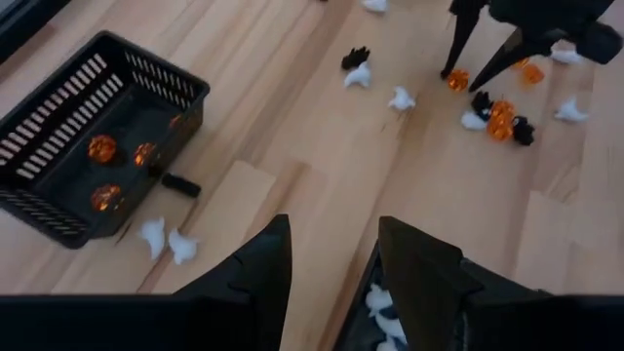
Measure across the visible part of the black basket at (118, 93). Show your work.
Real span ≈ 15.6 cm
Opposite edges: (24, 220), (153, 55)
Span in pixels = sqrt((153 - 24)^2 + (220 - 55)^2) = 209 px
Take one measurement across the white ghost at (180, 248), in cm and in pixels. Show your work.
Real span ≈ 2.4 cm
Opposite edges: (169, 242), (193, 256)
Span in pixels = sqrt((193 - 169)^2 + (256 - 242)^2) = 28 px
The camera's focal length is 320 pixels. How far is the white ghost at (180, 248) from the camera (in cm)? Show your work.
Depth = focal length * real span / span in pixels = 320 * 2.4 / 28 = 27.4 cm
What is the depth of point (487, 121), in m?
0.333
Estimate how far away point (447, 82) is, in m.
0.353
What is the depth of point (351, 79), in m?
0.336
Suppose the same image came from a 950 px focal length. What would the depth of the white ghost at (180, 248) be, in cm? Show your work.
Depth = focal length * real span / span in pixels = 950 * 2.4 / 28 = 81.4 cm
